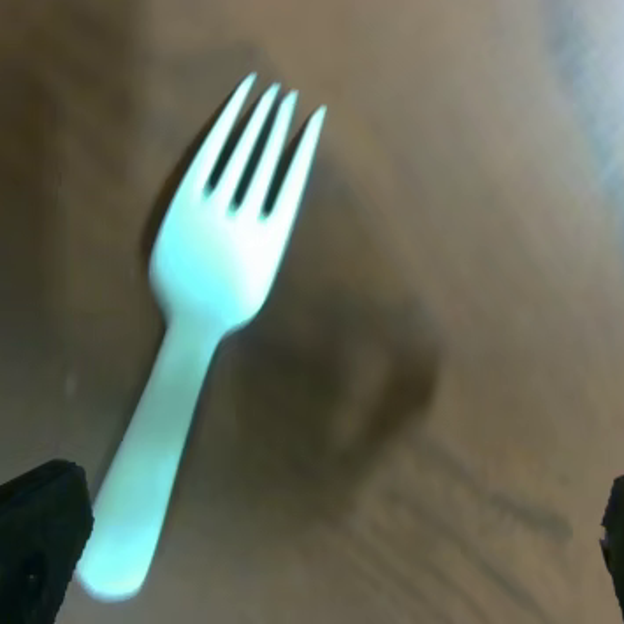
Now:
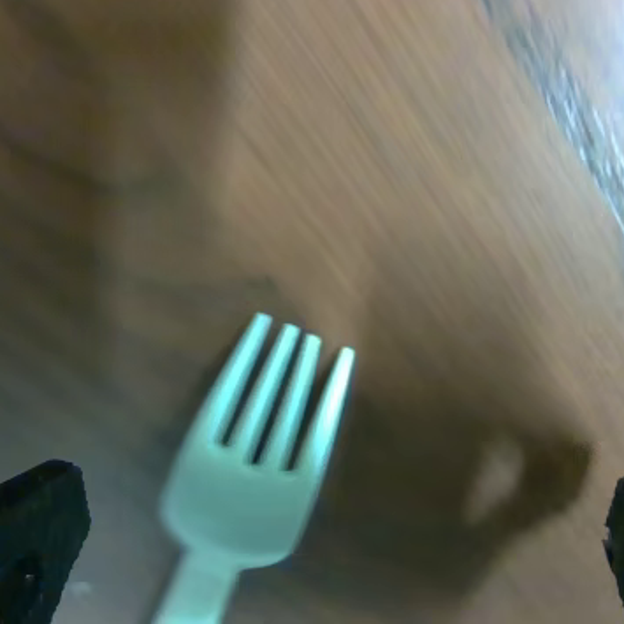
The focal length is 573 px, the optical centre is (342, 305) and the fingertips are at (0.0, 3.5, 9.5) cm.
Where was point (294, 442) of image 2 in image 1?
[270, 192]
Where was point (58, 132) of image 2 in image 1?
out of view
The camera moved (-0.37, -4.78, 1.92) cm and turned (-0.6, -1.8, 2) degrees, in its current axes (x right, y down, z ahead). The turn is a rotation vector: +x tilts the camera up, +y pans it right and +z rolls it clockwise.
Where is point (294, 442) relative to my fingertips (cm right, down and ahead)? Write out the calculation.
In image 1: (270, 192)
Lens distortion: small
Corrected for the turn = (270, 192) rotated by (0.6, 1.8, -2) degrees = (284, 188)
Shift in y = 188 − 442 = -254 px
Pixels from centre = 188 − 305 = -117 px
Depth = (focal length × move down − pixels from centre × move ahead) / shift = (573 × (-4.78) − (-117) × 1.92) / (-254) = (-2738.94 − (-224.64)) / (-254) = -2514.3 / (-254) = 9.9 cm
Right of the camera = (x − centre x) × depth / focal length = (294 − 342) × 9.9 / 573 = -0.8 cm
Down from the camera = (y − centre y) × depth / focal length = (442 − 305) × 9.9 / 573 = 2.4 cm
Offset = (right, down, depth) − fingertips = (-0.8, 2.4, 9.9) − (0.0, 3.5, 9.5) = (-0.8, -1.1, 0.4) cm
If I closed now, would that point be between the fingertips? maybe
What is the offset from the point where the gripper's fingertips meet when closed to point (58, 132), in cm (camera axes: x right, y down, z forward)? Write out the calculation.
In image 1: out of view, so can't triangulate
Estimated depth ≈ 8.6 cm
Right of the camera = (x − centre x) × depth / focal length = (58 − 342) × 8.6 / 573 = -4.3 cm
Down from the camera = (y − centre y) × depth / focal length = (132 − 305) × 8.6 / 573 = -2.6 cm
Offset = (right, down, depth) − fingertips = (-4.3, -2.6, 8.6) − (0.0, 3.5, 9.5) = (-4.3, -6.1, -0.9) cm
If I closed now, would that point be between the fingertips? no
